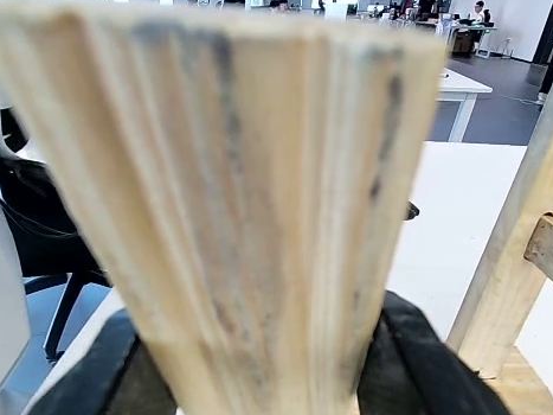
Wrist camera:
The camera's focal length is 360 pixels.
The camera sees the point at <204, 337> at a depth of 6.0 cm.
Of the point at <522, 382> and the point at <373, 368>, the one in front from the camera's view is the point at <373, 368>.
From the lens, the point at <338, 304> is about 6.1 cm away.
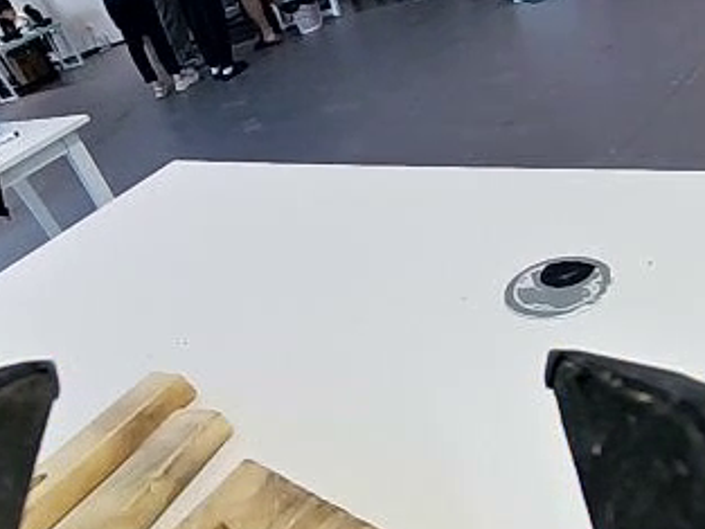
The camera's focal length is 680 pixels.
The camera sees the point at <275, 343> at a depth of 43.3 cm.
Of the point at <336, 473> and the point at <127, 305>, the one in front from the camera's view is the point at <336, 473>.
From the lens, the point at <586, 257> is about 37.6 cm away.
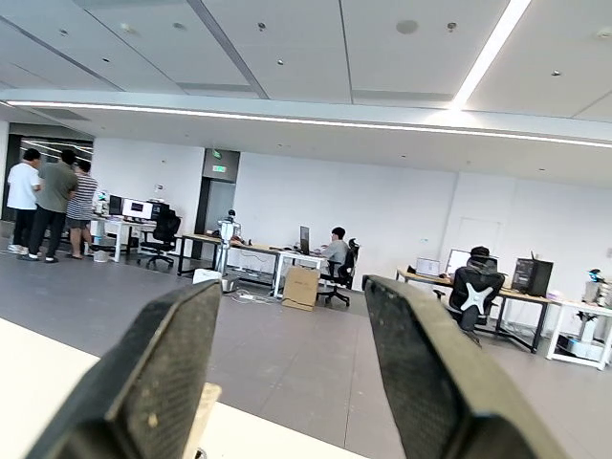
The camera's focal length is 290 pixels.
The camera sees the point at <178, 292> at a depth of 8.0 cm.
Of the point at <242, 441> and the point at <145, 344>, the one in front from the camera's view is the point at <145, 344>.
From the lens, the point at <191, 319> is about 7.8 cm away.
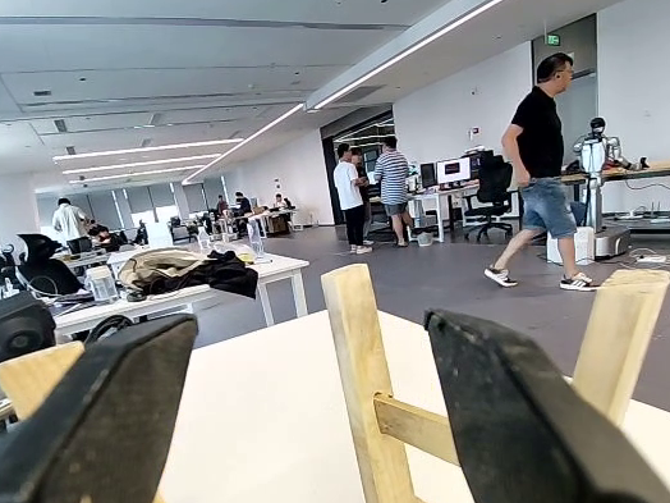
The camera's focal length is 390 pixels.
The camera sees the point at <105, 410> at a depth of 5.9 cm.
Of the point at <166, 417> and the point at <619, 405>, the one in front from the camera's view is the point at <166, 417>.
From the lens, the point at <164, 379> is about 7.7 cm away.
